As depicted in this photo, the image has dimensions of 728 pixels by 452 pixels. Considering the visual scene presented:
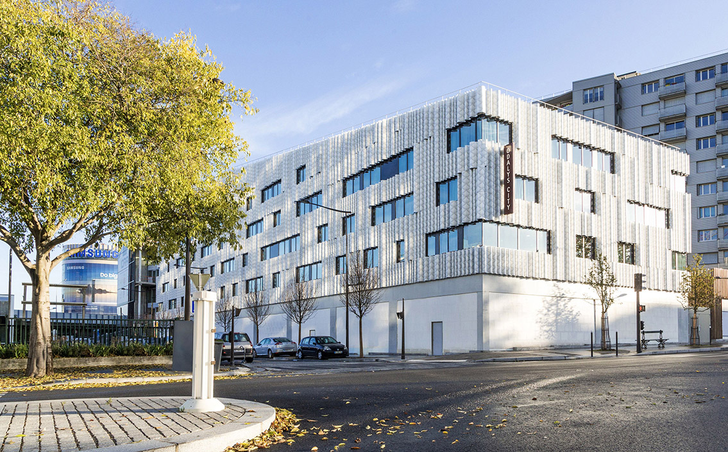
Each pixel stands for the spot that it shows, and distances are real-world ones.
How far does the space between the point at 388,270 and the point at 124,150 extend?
2935 cm

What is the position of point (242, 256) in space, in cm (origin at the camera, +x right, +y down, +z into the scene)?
(-1248, 315, 6944)

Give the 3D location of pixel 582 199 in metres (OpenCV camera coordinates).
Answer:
(14.24, -1.75, 44.16)

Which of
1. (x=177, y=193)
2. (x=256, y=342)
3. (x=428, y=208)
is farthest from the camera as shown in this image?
(x=256, y=342)

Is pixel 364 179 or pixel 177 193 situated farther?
pixel 364 179

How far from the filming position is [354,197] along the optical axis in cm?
5031

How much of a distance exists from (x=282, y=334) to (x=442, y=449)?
5486 centimetres

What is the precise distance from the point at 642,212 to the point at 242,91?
3499 cm

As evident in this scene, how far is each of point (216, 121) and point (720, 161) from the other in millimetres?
72449

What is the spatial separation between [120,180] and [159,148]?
1.51m

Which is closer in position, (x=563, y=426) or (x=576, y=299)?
(x=563, y=426)

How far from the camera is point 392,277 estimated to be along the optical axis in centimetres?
4556

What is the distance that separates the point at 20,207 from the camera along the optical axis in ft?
61.0

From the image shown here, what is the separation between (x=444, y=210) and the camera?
41281 mm

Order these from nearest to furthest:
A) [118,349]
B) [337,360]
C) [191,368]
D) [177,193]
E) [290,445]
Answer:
[290,445] → [191,368] → [177,193] → [118,349] → [337,360]

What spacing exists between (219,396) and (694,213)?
258 feet

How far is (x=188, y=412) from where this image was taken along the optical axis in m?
8.98

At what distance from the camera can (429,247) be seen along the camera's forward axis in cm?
4300

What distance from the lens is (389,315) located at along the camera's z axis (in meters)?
46.4

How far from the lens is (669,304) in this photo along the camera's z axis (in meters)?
49.3

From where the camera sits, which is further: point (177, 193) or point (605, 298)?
point (605, 298)

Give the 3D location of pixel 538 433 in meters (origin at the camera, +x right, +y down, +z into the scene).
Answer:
(1.96, 2.33, 7.60)

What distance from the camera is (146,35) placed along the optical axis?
66.1 feet
